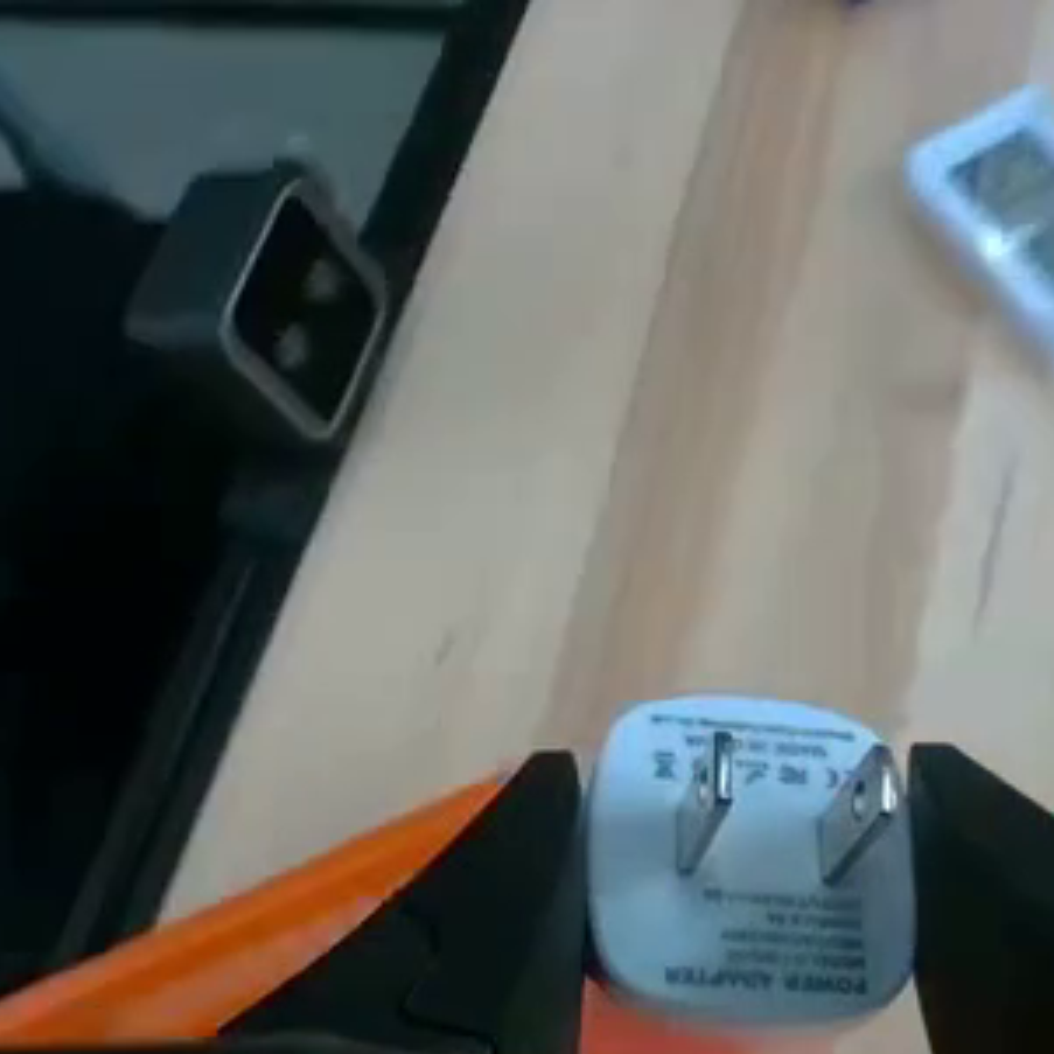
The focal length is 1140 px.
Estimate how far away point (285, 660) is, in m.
0.261
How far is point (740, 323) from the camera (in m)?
0.268
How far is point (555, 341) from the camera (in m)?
0.277
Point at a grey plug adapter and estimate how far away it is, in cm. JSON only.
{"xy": [747, 793], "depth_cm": 10.1}
